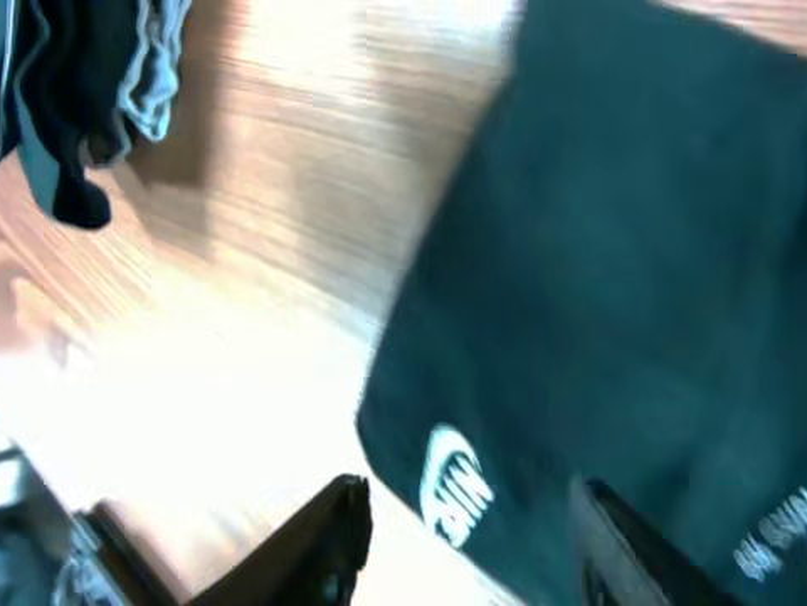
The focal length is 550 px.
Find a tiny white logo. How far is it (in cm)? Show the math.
Location: (453, 490)
Endpoints: (424, 467), (487, 509)
Span in the image = √((487 - 424)² + (509 - 467)²) = 76 px
Real span ≈ 2.5 cm
Depth = focal length × real span / span in the image = 550 × 2.5 / 76 = 18.1 cm
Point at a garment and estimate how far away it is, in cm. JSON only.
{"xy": [700, 322], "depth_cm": 13.8}
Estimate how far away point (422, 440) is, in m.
0.181
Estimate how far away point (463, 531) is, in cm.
17.5
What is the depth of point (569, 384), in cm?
15.9
